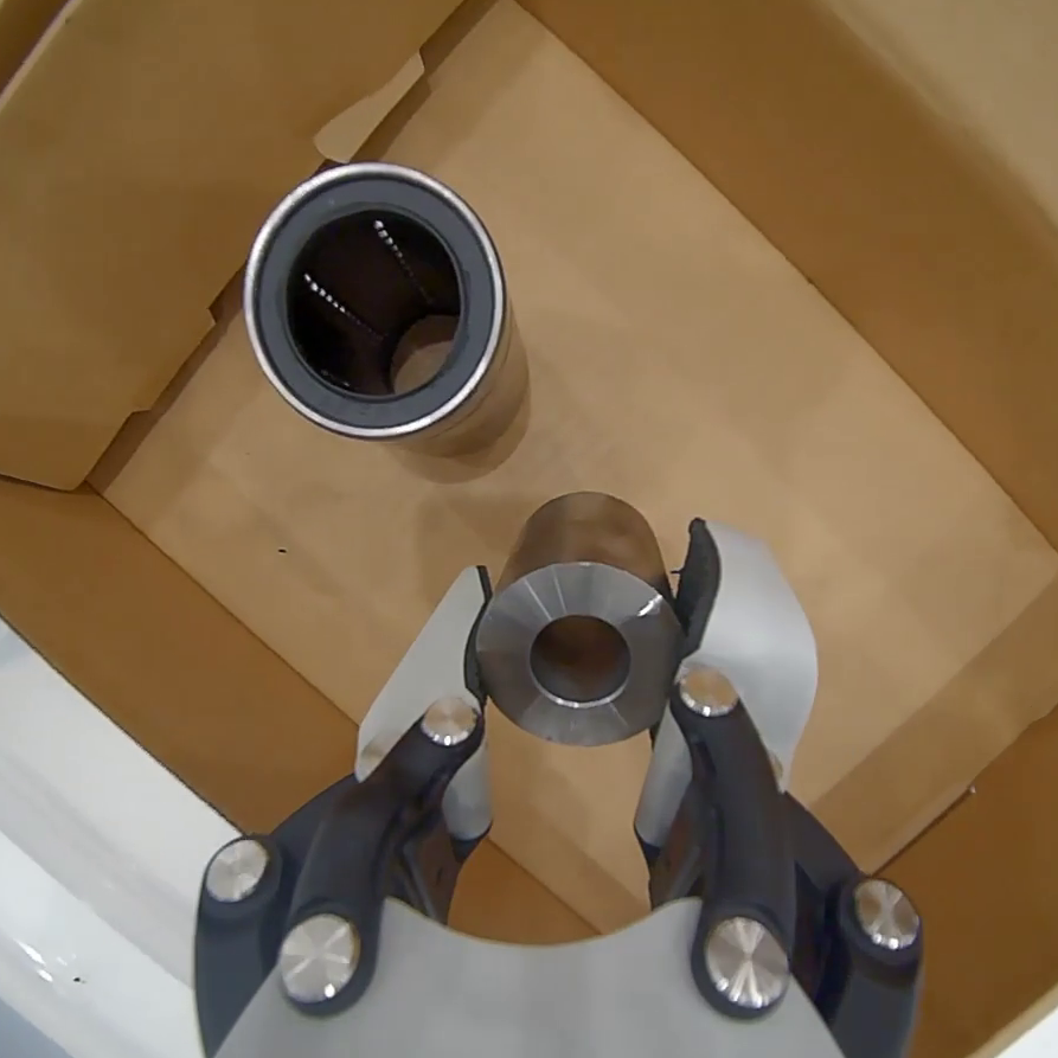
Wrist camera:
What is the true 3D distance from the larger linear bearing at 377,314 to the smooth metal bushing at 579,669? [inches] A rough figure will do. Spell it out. four inches
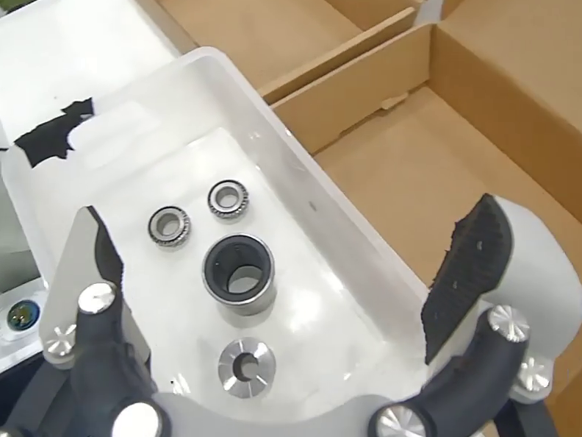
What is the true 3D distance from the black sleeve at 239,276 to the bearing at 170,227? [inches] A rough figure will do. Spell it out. three inches
